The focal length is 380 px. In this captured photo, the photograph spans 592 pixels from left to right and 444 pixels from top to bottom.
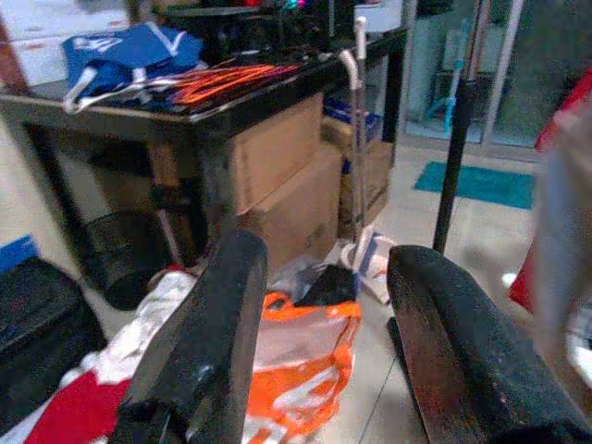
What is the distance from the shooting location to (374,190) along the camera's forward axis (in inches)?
57.47

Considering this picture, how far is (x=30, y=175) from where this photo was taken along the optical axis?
1.109 m

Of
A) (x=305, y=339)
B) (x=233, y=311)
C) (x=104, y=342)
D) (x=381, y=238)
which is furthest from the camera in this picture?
(x=381, y=238)

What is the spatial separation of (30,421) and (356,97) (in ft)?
3.740

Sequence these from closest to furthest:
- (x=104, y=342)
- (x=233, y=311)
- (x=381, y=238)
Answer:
(x=233, y=311) < (x=104, y=342) < (x=381, y=238)

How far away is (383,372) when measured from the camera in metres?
0.980

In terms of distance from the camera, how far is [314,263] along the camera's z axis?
115.0cm

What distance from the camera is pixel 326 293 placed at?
1047 millimetres

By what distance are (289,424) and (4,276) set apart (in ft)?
2.906

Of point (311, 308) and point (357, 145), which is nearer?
point (311, 308)

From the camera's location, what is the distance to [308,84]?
98.9 centimetres

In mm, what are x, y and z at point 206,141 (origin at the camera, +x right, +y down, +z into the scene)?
(-179, -153, 725)

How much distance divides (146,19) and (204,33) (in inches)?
11.87

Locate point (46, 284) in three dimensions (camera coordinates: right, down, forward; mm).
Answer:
(-677, 171, 1001)

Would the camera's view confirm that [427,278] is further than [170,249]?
No

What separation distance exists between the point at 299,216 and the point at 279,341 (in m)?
0.415

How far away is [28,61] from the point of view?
0.934 meters

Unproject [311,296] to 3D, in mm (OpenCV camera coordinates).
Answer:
(33, 208, 1034)

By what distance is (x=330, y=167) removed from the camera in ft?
3.869

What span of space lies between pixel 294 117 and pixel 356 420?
2.561 feet

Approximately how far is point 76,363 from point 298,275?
61.4 cm

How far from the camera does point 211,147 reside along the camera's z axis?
742mm

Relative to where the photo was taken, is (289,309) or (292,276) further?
(292,276)
